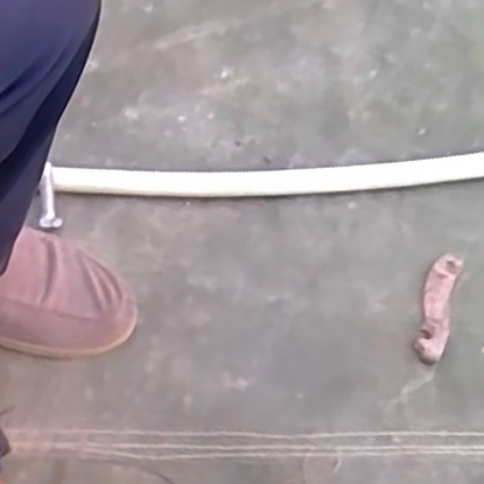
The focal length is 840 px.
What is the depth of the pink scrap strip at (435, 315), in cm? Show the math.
Edges: (449, 253), (426, 364)
Real span ≈ 9.2 cm
Span in pixels = √((449 − 426)² + (364 − 253)²) = 113 px
Depth = focal length × real span ÷ span in pixels = 840 × 9.2 ÷ 113 = 68.4 cm
